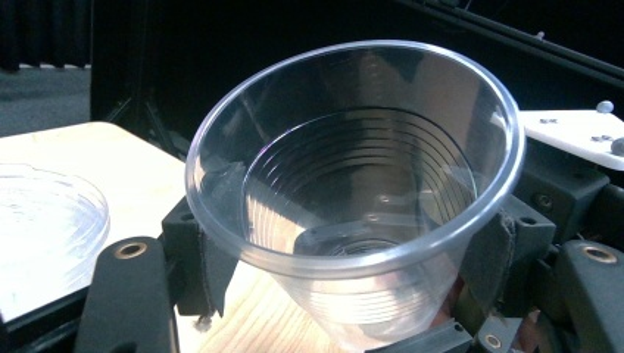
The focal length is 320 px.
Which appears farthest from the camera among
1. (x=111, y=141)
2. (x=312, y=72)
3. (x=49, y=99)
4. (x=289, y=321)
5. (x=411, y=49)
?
(x=49, y=99)

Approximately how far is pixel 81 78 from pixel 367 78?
2.406m

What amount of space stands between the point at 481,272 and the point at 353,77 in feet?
0.252

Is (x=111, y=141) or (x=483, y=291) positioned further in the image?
(x=111, y=141)

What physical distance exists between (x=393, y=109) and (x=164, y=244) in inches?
3.55

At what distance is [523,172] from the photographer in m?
0.144

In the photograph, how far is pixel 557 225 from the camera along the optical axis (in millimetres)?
135

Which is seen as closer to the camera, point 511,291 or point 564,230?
point 511,291

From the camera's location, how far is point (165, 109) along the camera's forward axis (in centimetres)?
135.4

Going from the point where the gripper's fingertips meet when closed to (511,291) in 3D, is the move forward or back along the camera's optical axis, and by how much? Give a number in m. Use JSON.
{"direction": "back", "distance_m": 0.037}

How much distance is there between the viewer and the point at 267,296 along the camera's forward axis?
322 millimetres

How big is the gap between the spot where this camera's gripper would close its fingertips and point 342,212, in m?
0.044

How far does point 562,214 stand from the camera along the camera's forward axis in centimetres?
13.1

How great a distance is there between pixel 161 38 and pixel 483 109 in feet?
4.580

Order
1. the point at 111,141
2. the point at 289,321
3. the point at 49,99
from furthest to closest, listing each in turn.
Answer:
1. the point at 49,99
2. the point at 111,141
3. the point at 289,321

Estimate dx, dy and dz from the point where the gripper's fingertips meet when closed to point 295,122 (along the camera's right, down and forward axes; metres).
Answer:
(-0.016, -0.029, 0.015)

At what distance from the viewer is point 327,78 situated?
0.120 meters

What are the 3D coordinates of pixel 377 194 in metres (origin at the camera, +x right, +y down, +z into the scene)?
(0.031, 0.009, 0.154)

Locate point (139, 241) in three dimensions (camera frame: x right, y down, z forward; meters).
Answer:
(-0.039, 0.015, 0.071)

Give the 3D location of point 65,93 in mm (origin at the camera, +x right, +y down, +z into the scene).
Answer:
(-1354, -459, 1739)

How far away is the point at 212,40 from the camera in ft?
3.708

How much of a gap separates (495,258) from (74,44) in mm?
2467

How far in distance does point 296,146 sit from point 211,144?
5.0 cm

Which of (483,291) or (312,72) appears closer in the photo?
(483,291)

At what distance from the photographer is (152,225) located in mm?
349

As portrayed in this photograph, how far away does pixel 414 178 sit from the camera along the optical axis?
0.446 feet

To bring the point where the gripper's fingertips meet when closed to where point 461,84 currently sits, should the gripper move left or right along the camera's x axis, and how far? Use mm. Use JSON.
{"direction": "right", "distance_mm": 32}
